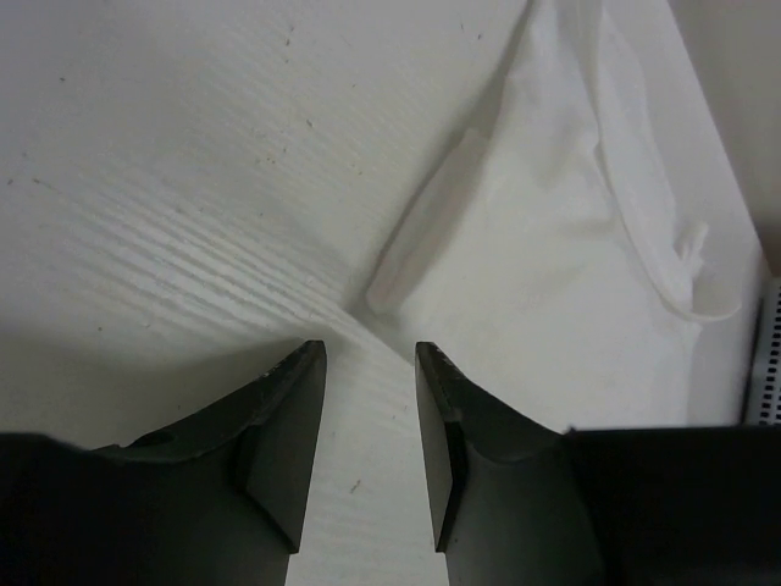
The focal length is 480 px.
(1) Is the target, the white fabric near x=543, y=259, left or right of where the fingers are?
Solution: Right.
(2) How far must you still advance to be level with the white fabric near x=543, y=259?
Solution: 87 millimeters.
